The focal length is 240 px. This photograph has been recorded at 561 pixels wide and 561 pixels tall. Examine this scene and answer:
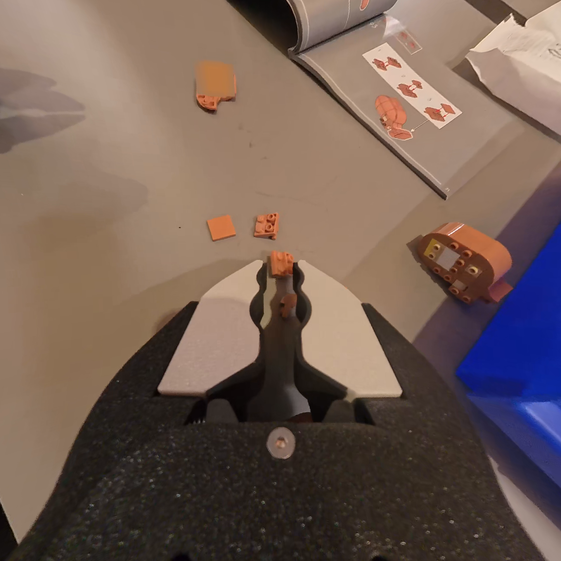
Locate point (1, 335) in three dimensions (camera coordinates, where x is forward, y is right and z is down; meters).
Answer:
(0.131, -0.156, 0.031)

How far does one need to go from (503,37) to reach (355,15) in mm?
162

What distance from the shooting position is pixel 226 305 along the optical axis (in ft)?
0.304

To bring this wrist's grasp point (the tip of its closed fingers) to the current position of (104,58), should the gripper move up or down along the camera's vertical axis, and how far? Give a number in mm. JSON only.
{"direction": "up", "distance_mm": 178}

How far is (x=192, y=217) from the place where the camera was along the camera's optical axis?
164 mm

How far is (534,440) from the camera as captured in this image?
102 mm

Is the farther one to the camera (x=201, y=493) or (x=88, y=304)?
(x=88, y=304)

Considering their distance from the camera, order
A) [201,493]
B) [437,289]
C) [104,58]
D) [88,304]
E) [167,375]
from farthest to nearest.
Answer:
[104,58], [437,289], [88,304], [167,375], [201,493]

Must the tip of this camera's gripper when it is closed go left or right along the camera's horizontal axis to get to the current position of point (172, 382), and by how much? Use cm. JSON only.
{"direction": "left", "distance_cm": 2.9}

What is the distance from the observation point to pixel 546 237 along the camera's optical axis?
0.617 feet

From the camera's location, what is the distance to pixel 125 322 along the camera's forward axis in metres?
0.140

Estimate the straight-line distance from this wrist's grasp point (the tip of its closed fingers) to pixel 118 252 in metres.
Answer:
0.105

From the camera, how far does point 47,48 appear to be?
196mm

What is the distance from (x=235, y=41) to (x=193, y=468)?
1.036 ft

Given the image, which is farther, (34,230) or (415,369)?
(34,230)

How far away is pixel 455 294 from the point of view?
0.160 m

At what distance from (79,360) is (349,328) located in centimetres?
14.7

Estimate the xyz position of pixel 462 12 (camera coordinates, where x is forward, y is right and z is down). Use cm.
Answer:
(27.1, 21.0, -30.8)

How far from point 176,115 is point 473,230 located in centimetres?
23.1

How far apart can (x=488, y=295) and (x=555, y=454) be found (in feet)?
0.255

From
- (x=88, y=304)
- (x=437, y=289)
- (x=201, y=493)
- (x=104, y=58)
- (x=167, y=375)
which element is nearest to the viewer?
(x=201, y=493)

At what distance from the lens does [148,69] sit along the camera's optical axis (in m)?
0.200

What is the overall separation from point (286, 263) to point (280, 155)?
3.78 inches

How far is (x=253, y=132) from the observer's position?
0.628ft

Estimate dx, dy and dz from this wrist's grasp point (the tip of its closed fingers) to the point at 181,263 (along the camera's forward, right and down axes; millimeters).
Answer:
(10, -65, -1)

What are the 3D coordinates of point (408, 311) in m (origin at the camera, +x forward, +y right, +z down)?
(0.159, 0.086, 0.021)

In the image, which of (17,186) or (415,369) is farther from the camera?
(17,186)
